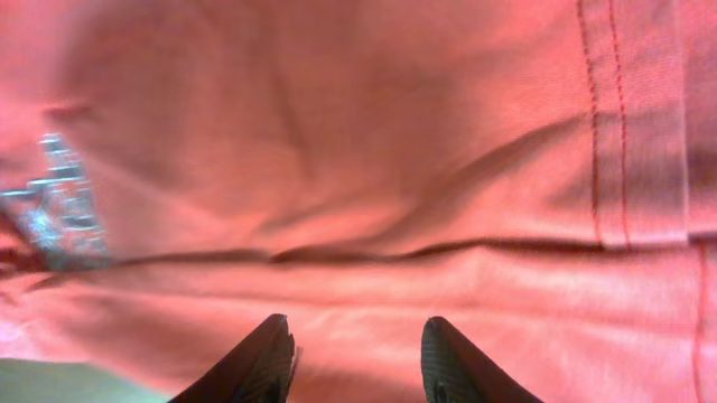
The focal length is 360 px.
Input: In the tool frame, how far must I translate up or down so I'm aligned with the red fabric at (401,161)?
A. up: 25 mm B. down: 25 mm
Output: A.
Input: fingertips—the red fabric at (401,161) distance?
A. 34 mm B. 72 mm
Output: B.
